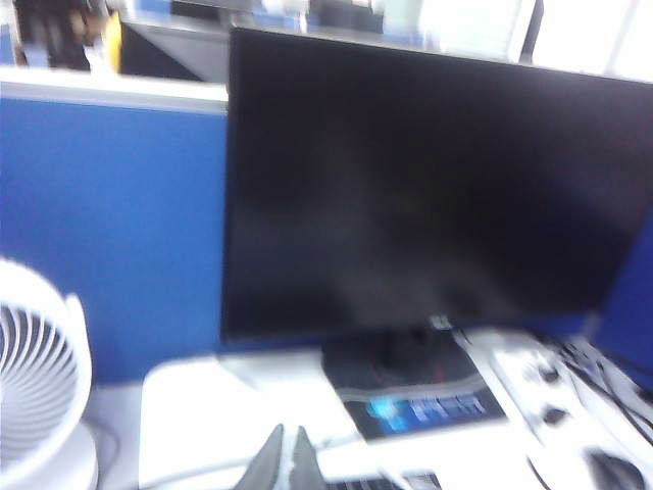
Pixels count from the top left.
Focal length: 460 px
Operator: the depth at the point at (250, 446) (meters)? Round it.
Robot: Approximately 0.59 m
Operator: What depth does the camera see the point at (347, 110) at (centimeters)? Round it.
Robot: Approximately 47 cm
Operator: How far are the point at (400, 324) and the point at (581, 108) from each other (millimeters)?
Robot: Approximately 339 mm
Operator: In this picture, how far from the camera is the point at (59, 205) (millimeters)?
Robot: Approximately 549 mm
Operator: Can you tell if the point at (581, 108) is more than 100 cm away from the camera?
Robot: No
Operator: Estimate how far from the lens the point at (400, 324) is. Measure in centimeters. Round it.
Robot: Approximately 63 cm
